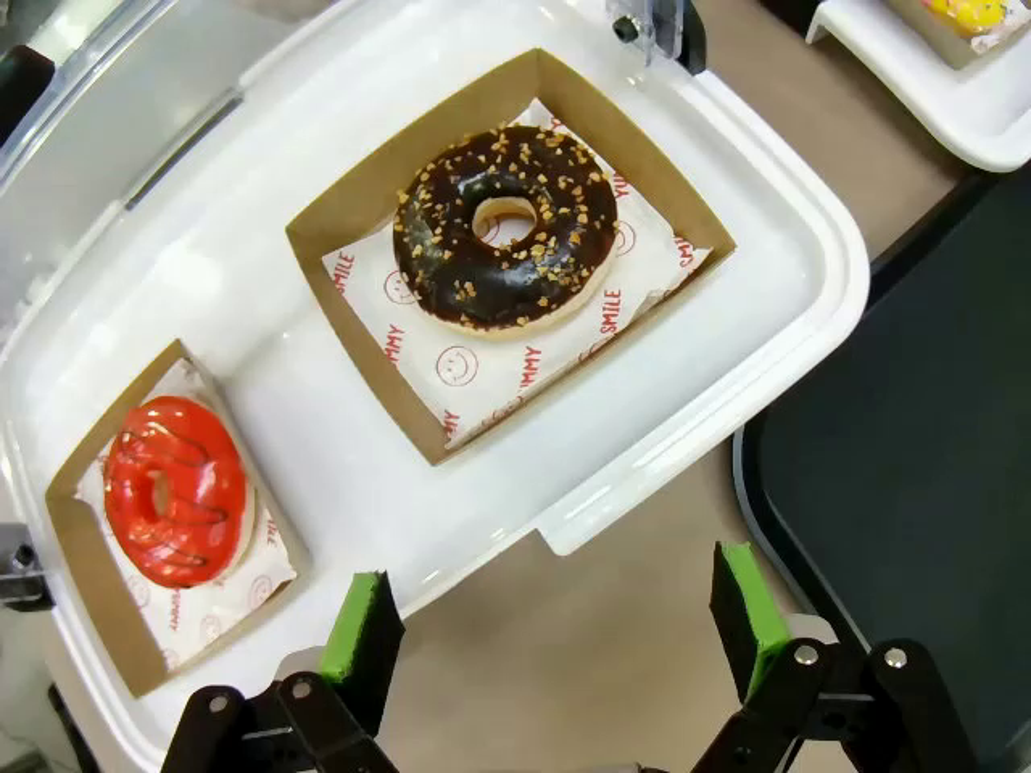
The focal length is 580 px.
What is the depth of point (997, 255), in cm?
21.6
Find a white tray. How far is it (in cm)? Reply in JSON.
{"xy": [195, 266], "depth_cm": 28.0}
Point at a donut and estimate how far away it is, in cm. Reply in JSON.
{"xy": [535, 173], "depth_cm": 21.8}
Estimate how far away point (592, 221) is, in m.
0.211
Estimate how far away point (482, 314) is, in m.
0.216
